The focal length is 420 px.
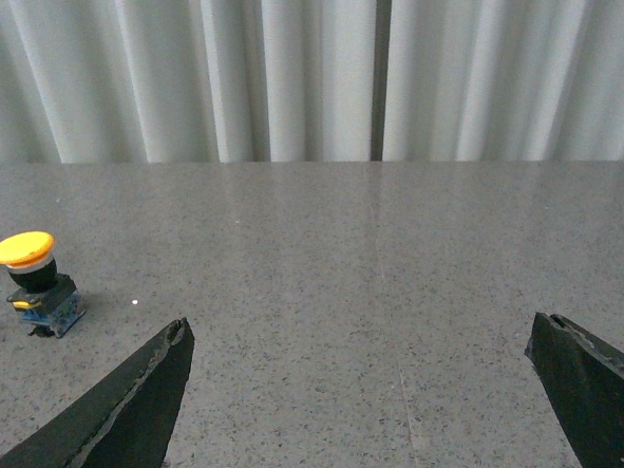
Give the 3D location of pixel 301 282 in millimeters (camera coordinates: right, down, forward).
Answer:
(-10, 45, 392)

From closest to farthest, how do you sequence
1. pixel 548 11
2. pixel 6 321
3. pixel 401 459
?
pixel 401 459
pixel 6 321
pixel 548 11

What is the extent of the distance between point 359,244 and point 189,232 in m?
0.190

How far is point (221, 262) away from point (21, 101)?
53.8cm

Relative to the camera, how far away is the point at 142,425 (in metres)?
0.076

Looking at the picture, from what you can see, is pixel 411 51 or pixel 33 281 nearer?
pixel 33 281

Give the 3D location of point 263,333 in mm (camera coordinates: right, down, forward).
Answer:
(-39, 79, 334)

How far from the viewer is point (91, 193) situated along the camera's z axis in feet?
1.880

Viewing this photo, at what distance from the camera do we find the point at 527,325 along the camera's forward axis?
33.8 centimetres

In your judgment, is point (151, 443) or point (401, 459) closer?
point (151, 443)

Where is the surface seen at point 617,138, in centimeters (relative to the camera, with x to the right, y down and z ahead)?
(49.1, -15.3, 66.6)

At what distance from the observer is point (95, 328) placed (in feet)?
1.119

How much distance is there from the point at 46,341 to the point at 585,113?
2.563 feet

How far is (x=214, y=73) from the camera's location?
24.44 inches

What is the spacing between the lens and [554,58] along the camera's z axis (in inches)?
24.02

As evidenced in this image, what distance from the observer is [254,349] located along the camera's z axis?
31.9 centimetres

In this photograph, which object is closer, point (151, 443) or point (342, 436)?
point (151, 443)

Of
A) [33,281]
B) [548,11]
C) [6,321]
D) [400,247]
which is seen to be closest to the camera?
[33,281]

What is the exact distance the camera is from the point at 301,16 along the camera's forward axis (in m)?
0.603

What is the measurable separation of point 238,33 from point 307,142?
196 millimetres

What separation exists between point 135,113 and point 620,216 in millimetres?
716

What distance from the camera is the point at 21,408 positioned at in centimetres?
27.6

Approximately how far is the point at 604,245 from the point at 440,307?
22.6 centimetres
